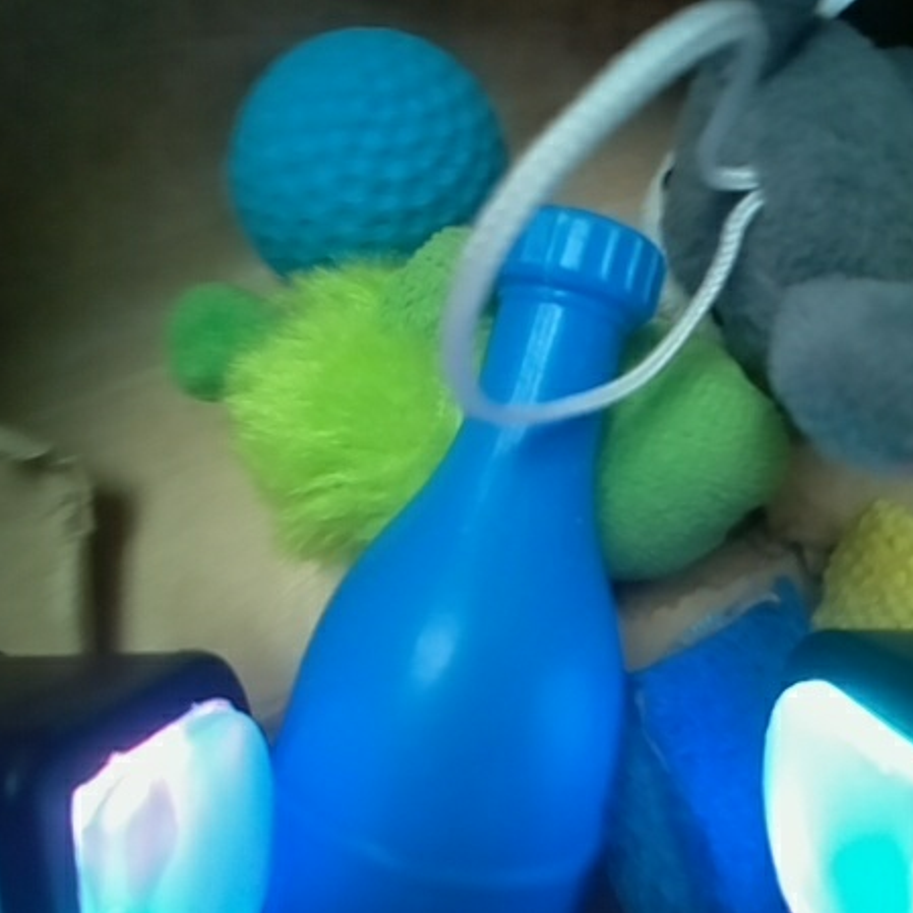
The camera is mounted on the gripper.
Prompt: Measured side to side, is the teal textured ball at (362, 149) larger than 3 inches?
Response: no

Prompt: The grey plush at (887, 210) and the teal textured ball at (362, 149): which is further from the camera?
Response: teal textured ball

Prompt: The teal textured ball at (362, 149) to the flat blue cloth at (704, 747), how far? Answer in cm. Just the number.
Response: 8

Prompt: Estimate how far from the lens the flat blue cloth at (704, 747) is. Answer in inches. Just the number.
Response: 3

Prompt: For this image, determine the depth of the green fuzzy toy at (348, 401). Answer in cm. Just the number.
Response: 7

